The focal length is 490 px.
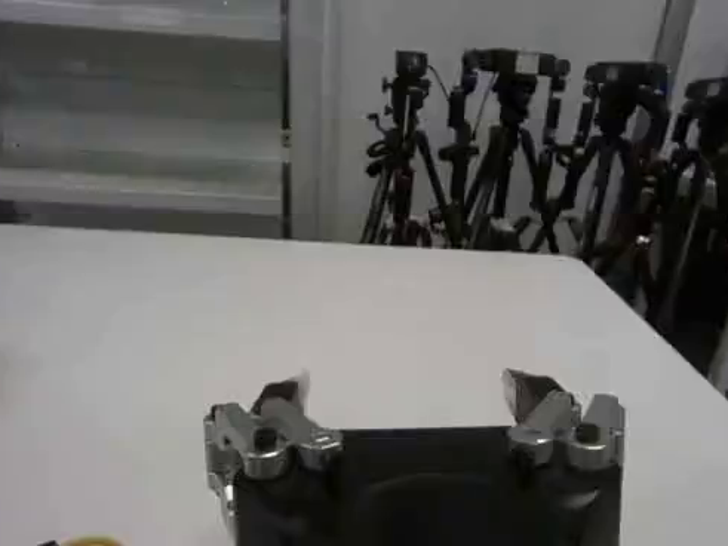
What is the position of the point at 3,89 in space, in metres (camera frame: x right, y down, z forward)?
(-0.988, -0.502, 1.422)

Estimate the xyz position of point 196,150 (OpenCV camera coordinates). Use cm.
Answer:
(-48.2, -35.3, 146.3)

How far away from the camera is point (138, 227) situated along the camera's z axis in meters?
1.51

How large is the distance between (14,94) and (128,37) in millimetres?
367

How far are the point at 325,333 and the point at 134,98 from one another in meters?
1.26

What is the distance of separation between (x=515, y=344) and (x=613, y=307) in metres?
0.17

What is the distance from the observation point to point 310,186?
148.9cm

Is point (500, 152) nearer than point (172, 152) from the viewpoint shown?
Yes

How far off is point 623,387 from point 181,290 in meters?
0.44

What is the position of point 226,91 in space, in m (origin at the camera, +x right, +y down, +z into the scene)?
(-0.381, -0.504, 1.401)

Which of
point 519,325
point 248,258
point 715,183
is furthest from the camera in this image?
point 715,183

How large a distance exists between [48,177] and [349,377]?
1.13 metres

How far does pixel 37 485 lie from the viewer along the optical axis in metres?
0.29

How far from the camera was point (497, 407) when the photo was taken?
1.185 ft

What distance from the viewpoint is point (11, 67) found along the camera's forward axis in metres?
1.40

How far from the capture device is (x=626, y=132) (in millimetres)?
1198

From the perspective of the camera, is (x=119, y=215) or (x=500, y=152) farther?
(x=119, y=215)

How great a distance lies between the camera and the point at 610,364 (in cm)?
42.2

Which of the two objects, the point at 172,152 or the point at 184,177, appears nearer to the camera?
the point at 184,177

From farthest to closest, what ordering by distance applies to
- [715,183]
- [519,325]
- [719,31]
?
[719,31] → [715,183] → [519,325]

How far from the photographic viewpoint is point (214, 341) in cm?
43.6

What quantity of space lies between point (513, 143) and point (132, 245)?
924 millimetres

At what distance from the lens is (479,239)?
124.8 cm
